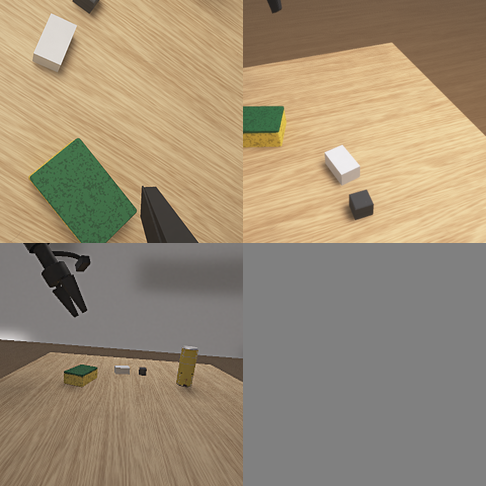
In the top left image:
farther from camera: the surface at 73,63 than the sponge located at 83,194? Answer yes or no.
Yes.
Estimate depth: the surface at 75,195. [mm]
305 millimetres.
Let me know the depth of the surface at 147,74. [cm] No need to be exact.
40 centimetres.
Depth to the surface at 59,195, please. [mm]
300 millimetres.
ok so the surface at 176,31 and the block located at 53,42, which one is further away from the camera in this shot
The surface at 176,31.
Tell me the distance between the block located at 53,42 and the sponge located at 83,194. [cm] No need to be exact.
17 centimetres.
